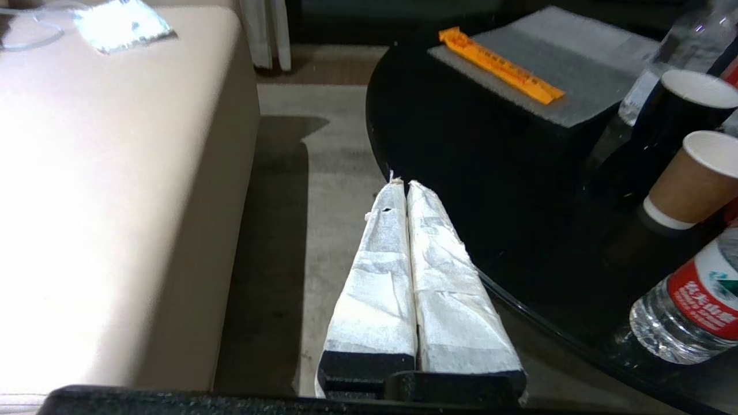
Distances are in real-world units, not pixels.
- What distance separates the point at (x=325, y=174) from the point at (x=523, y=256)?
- approximately 30.1 inches
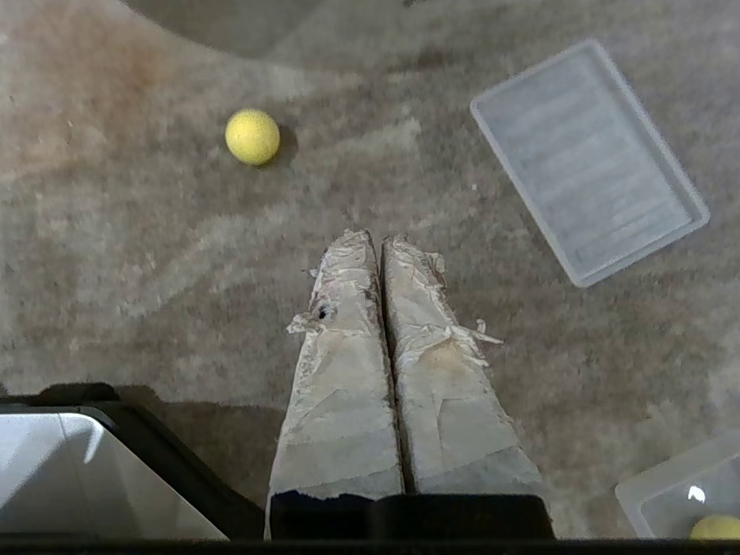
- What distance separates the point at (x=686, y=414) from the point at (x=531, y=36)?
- approximately 19.7 inches
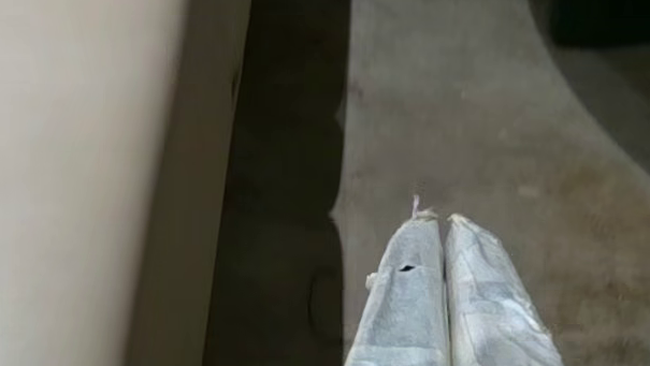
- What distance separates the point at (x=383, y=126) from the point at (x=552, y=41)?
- approximately 12.0 inches
